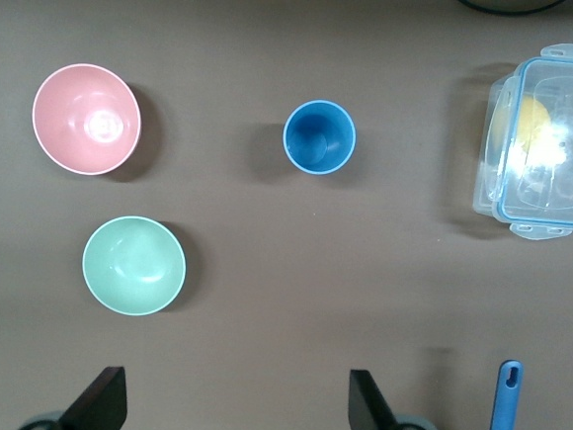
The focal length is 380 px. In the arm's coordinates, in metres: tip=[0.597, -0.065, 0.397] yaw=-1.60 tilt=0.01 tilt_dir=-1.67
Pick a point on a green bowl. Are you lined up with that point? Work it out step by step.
Green bowl: pixel (132, 262)
Spot straight below the gripper: (253, 247)
Offset right in the picture ≈ -0.177 m
Offset up in the picture ≈ -0.018 m
Picture right, in the arm's axes = (cos(yaw), sin(yaw)) = (cos(-1.60), sin(-1.60)) = (-0.029, -1.000)
Picture up, in the arm's axes = (-sin(yaw), cos(yaw)) = (1.000, -0.029)
Move = offset right × picture right + offset up × picture up = -0.177 × (-0.029, -1.000) + (-0.018) × (1.000, -0.029) = (-0.013, 0.178) m
New position = tip + move = (0.597, -0.065) + (-0.013, 0.178) = (0.584, 0.113) m
Distance to move = √((-0.013)² + 0.178²) = 0.178 m
Lined up (within 0.02 m)? 0.178 ≥ 0.02, so no
